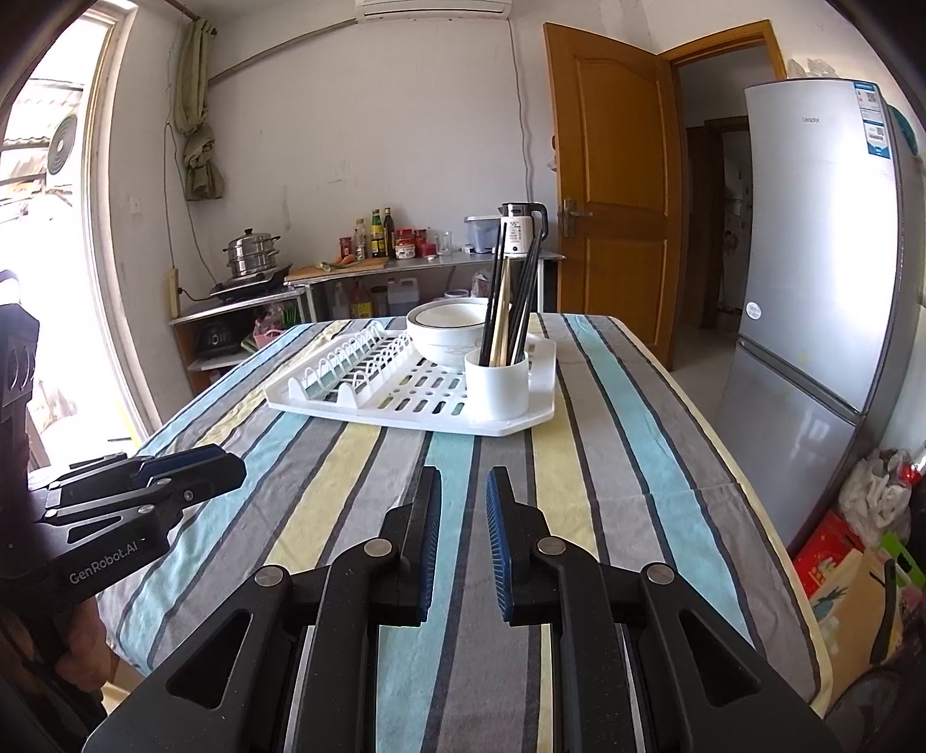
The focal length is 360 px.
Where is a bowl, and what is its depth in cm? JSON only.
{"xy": [445, 328], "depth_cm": 44.0}
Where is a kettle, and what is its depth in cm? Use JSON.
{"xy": [519, 226], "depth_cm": 137.2}
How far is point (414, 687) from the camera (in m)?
0.148
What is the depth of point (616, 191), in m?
1.412
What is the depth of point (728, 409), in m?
0.883
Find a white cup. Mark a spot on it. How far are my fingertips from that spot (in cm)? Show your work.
Where the fingertips would meet: at (463, 487), depth ≈ 12.9 cm
White cup: at (496, 393), depth ≈ 35.9 cm
Ahead = object depth − fingertip depth = 35.9 − 12.9 = 23.0 cm
Right of the fingertips ≈ 3.5 cm
Down from the fingertips ≈ -3.2 cm
Straight-line distance = √(ahead² + right² + down²) = √(23.0² + 3.5² + (-3.2)²) = 23.5 cm
